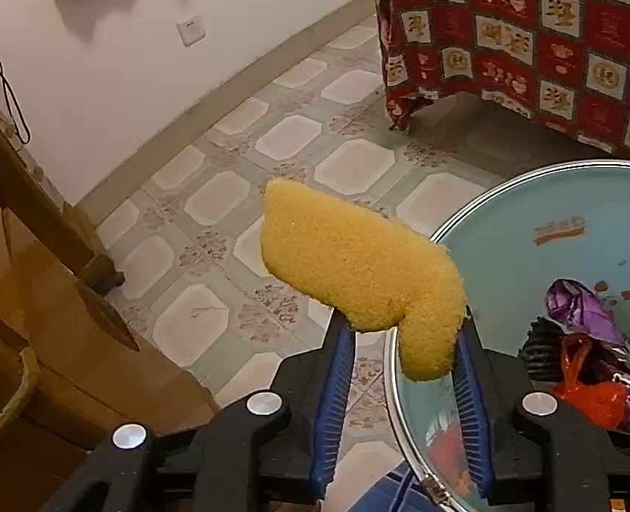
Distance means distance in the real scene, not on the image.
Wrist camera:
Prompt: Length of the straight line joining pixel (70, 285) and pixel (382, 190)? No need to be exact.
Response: About 774 mm

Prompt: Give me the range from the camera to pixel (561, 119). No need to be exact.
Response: About 772 mm

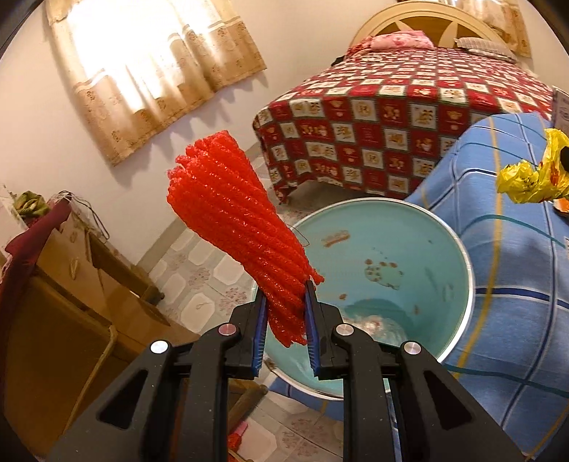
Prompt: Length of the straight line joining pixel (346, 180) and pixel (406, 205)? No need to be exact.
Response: About 715 mm

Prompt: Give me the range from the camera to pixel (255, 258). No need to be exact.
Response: About 96 mm

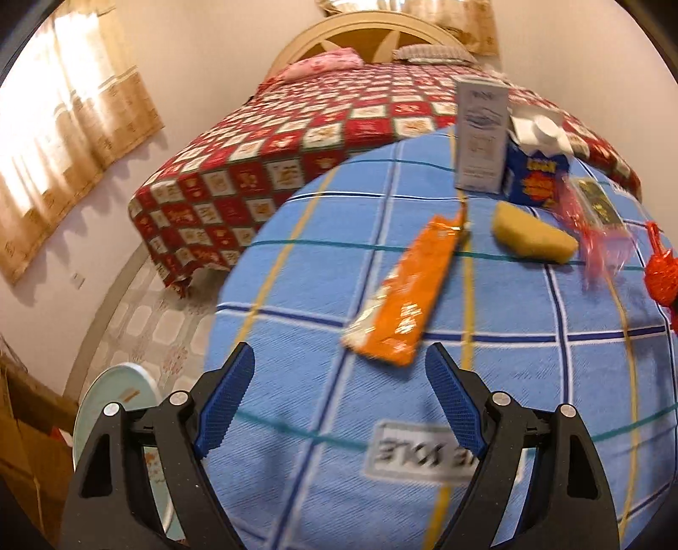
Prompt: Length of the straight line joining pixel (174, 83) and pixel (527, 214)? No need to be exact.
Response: About 2537 mm

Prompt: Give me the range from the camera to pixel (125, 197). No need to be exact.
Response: About 1262 mm

